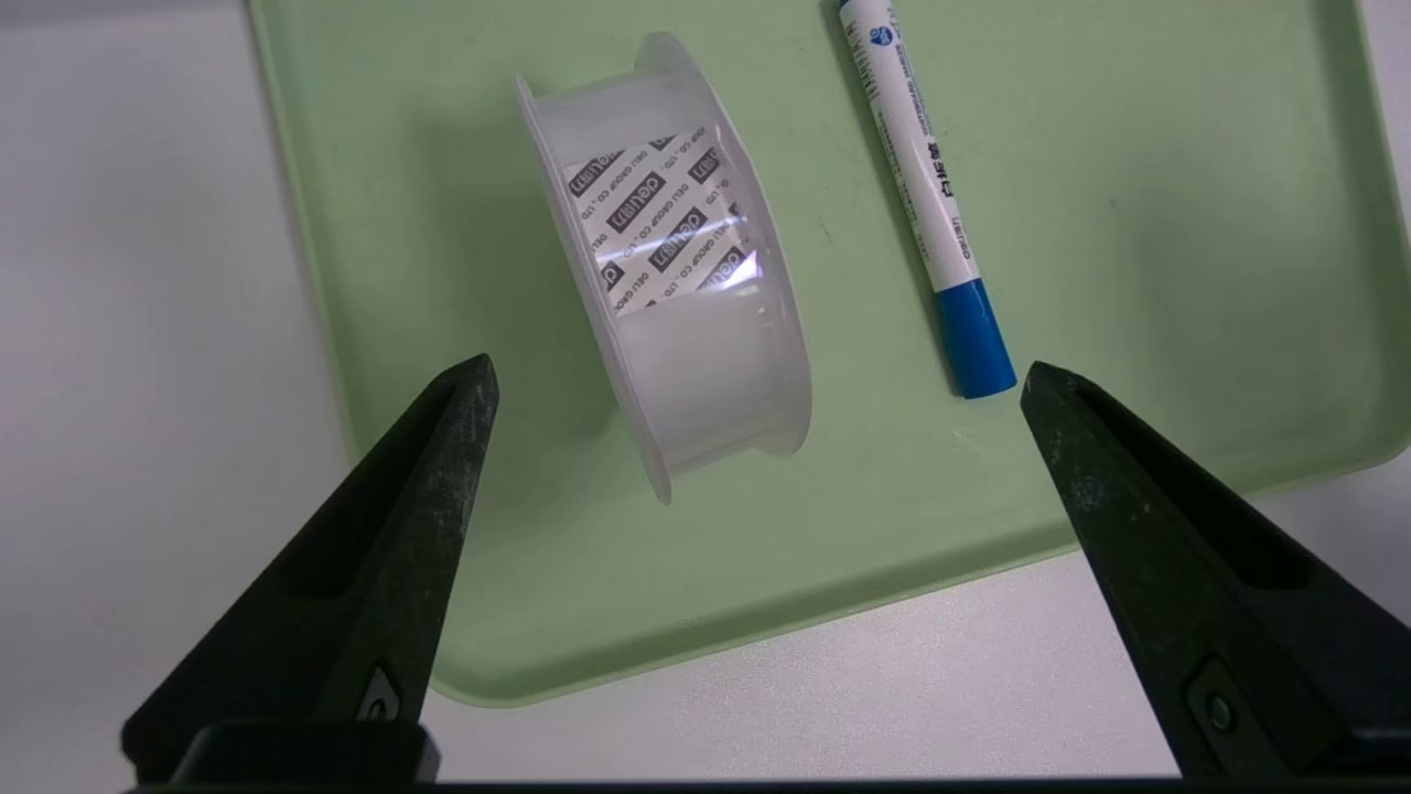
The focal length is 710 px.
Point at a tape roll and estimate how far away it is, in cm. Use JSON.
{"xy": [672, 321], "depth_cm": 13.2}
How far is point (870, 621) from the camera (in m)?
0.24
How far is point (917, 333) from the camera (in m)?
0.25
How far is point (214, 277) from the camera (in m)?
0.21
